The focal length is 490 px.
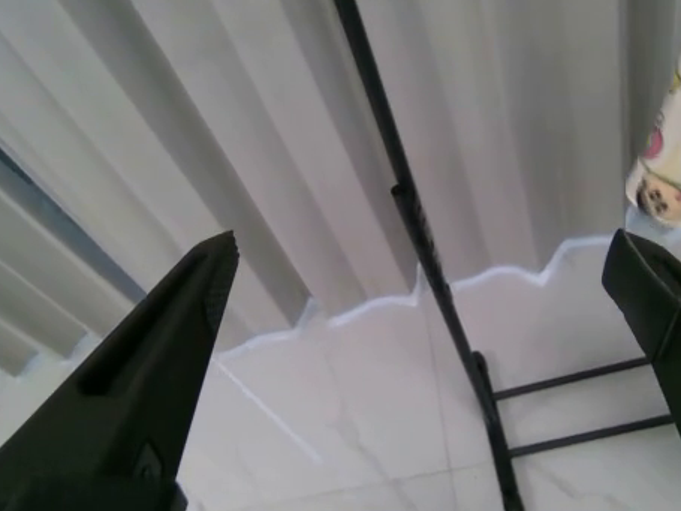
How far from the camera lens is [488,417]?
1.017 m

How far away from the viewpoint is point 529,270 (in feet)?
4.364

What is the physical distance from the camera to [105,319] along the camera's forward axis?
5.481 ft

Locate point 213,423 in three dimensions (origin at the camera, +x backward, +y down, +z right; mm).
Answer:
(-1379, 470, -352)

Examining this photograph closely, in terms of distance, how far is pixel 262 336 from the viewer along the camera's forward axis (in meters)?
1.521

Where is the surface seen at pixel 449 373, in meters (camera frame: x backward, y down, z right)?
(-1.217, 0.304, 0.280)

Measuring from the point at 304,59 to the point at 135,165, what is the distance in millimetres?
470

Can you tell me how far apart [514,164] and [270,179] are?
0.593 metres

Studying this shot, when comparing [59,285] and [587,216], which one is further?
[59,285]

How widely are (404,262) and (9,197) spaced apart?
1040mm

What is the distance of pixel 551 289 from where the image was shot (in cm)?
126.3

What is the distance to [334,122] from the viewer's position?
1075 millimetres

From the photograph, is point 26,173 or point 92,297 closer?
point 26,173

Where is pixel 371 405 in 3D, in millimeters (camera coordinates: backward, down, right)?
(-1234, 384, 82)

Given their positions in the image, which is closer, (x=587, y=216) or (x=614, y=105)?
(x=614, y=105)

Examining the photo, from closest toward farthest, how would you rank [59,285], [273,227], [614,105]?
1. [614,105]
2. [273,227]
3. [59,285]

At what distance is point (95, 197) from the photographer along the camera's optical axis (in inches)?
48.35

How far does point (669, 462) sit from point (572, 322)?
37.6 centimetres

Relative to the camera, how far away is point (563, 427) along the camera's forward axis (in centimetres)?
102.8

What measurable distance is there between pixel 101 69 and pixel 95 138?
0.556ft

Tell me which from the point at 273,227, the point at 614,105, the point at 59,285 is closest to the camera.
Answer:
the point at 614,105

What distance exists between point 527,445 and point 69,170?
1219 mm

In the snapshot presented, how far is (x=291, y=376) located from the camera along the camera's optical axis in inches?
54.58
